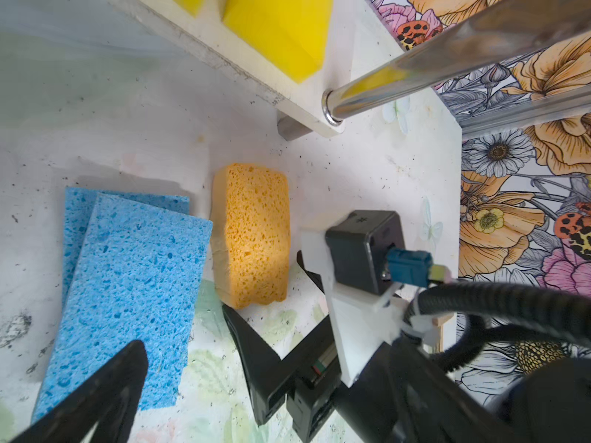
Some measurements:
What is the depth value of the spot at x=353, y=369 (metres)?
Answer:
0.15
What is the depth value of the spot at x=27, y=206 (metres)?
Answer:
0.13
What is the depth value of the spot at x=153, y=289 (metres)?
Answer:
0.16
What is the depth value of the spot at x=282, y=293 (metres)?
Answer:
0.23
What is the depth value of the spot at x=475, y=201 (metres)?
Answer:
0.71
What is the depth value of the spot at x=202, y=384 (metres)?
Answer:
0.21
